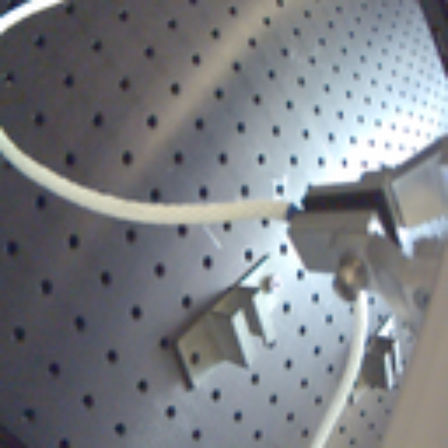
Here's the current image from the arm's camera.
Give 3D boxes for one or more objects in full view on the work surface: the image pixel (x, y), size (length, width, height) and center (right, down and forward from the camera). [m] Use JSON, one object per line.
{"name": "gray metal bracket", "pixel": [229, 330], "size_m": [0.086, 0.030, 0.028], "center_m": [0.012, 0.049, 0.237]}

